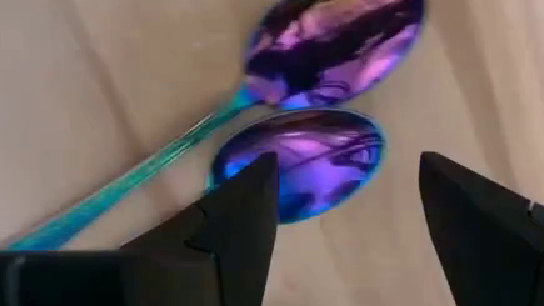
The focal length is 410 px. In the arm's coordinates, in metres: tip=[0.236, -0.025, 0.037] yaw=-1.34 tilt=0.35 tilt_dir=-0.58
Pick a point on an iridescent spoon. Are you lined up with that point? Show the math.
Iridescent spoon: at (327, 140)
Going straight down, the gripper lands at: (327, 141)
Offset right in the picture ≈ 0.000 m
Offset up in the picture ≈ 0.000 m
Picture right, in the arm's axes = (cos(yaw), sin(yaw)) = (cos(-1.34), sin(-1.34)) = (0.229, -0.973)
Picture up, in the arm's axes = (-sin(yaw), cos(yaw)) = (0.973, 0.229)
Move = offset right * picture right + offset up * picture up = 0.000 * (0.229, -0.973) + 0.000 * (0.973, 0.229) = (0.000, 0.000) m
New position = tip + move = (0.236, -0.025) + (0.000, 0.000) = (0.236, -0.025) m
Length of the move = sqrt(0.000^2 + 0.000^2) = 0.000 m
Lined up (within 0.02 m)? 0.000 < 0.02, so yes
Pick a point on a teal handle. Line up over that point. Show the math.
Teal handle: at (49, 237)
Going straight down, the gripper lands at: (327, 141)
Offset right in the picture ≈ -0.093 m
Offset up in the picture ≈ -0.035 m
Picture right, in the arm's axes = (cos(yaw), sin(yaw)) = (cos(-1.34), sin(-1.34)) = (0.229, -0.973)
Picture up, in the arm's axes = (-sin(yaw), cos(yaw)) = (0.973, 0.229)
Move = offset right * picture right + offset up * picture up = -0.093 * (0.229, -0.973) + (-0.035) * (0.973, 0.229) = (-0.055, 0.082) m
New position = tip + move = (0.236, -0.025) + (-0.055, 0.082) = (0.181, 0.057) m
Length of the move = sqrt((-0.055)^2 + 0.082^2) = 0.099 m
Lined up before moving (within 0.02 m)? 0.099 >= 0.02, so no
